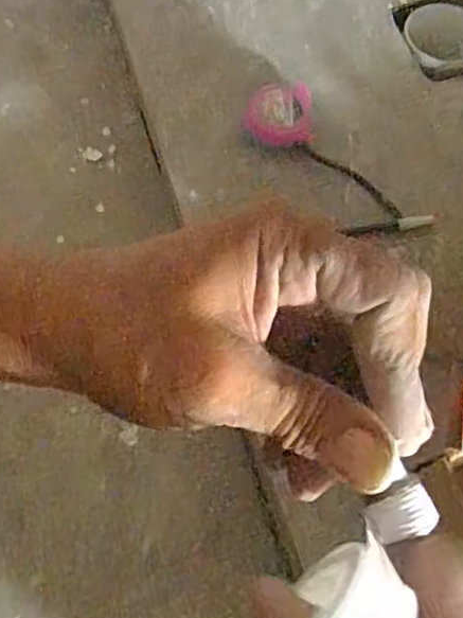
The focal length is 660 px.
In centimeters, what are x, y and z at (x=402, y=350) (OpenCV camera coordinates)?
(5.4, 1.2, 21.9)

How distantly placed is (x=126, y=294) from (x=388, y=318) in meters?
0.084

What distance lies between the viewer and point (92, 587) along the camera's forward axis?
2.065 ft

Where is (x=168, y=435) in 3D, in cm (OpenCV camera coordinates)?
(-6.3, 11.9, 66.3)

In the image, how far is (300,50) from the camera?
0.747 m

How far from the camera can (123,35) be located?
77.7cm

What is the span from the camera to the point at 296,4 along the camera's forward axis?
0.760 metres

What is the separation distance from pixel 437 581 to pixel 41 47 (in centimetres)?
77.2

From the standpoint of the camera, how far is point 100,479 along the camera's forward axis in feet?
2.157

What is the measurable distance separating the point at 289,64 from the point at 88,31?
261mm

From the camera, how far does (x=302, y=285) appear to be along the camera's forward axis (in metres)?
0.218

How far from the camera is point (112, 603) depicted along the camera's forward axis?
0.624 meters

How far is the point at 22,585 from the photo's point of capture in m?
0.628

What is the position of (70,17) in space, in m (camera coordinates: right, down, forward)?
(-0.206, -0.373, 0.785)

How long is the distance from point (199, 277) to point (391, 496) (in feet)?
0.324

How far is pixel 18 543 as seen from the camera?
2.091 feet

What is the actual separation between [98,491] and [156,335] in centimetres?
48.6

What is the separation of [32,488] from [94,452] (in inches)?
2.64
